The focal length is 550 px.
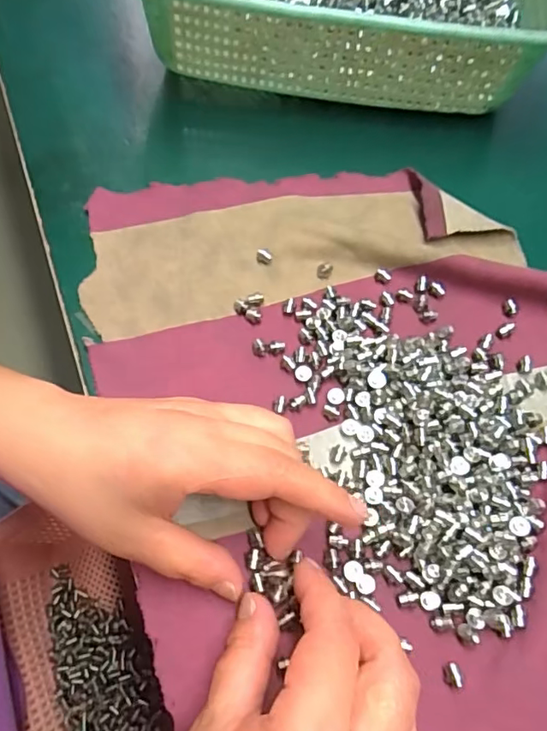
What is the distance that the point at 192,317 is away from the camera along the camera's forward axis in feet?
0.99

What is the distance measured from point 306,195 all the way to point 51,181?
16.6cm

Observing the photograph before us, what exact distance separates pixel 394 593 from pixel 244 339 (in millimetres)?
143

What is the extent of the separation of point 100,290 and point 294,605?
0.643ft

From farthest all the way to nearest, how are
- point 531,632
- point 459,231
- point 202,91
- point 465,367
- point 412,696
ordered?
point 202,91 → point 459,231 → point 465,367 → point 531,632 → point 412,696

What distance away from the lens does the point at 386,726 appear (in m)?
0.18

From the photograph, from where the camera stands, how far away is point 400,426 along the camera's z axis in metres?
0.27

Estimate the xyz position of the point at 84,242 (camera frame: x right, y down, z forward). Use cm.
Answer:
(-11.6, -7.5, 32.3)

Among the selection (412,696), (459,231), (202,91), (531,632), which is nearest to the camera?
(412,696)

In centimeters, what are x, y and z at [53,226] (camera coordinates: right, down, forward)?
(-13.7, -8.6, 32.7)

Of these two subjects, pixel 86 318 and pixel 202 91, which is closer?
pixel 86 318

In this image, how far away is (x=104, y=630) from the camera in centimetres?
39.8

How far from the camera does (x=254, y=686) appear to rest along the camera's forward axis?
0.20 m

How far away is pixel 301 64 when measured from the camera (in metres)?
0.34

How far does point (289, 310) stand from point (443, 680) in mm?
186

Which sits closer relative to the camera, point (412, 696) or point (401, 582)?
point (412, 696)

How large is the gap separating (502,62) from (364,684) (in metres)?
0.33

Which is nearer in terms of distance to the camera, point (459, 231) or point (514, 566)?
point (514, 566)

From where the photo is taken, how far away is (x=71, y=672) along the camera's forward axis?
38.4 centimetres

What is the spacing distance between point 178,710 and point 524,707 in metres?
0.14

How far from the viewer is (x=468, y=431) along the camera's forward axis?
0.27 meters

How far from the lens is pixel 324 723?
0.17 m

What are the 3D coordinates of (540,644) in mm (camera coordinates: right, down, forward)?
(110, 117, 237)
